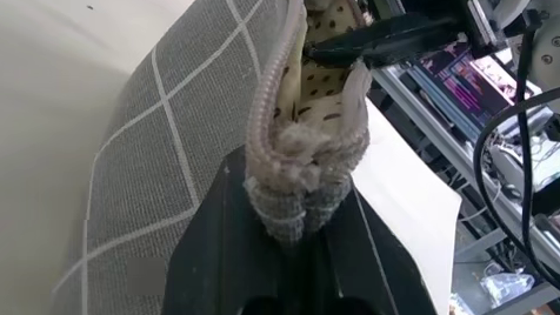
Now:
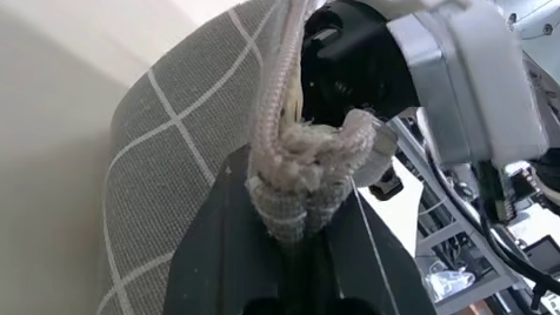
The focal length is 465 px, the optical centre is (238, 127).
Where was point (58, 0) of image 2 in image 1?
[83, 55]
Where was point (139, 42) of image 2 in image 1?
hidden
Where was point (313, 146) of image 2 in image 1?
on the gripper
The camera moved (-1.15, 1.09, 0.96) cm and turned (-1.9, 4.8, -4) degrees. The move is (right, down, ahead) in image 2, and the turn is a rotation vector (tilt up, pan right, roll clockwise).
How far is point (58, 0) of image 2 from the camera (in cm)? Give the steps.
Match in image 1: (83, 55)
Lens distortion: small
With the camera's turn undone = (83, 55) rotated by (1.9, -4.8, 4) degrees = (44, 24)
Shift in y = 24 - 0 = 24 px
Pixels from centre = 24 - 127 = -103 px
Depth = (focal length * move down - pixels from centre * move ahead) / shift = (465 * 1.09 - (-103) * 0.96) / 24 = (506.85 - (-98.88)) / 24 = 605.73 / 24 = 25.2 cm
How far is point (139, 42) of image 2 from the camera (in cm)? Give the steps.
Match in image 1: hidden, so can't triangulate
Estimated depth ≈ 28.6 cm
